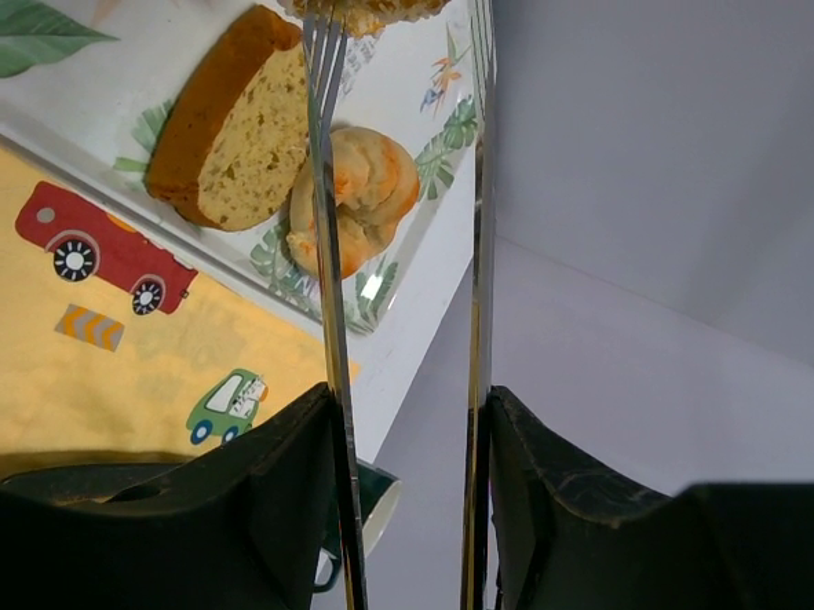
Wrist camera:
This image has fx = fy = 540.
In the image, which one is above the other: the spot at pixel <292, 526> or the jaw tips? the jaw tips
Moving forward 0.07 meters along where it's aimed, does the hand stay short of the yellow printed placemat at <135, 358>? yes
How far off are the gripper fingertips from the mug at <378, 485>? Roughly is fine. 0.32 meters
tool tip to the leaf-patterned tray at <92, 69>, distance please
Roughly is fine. 0.17 meters
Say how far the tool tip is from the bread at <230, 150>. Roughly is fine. 0.16 meters
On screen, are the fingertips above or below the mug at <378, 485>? above
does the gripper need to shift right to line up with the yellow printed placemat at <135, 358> no
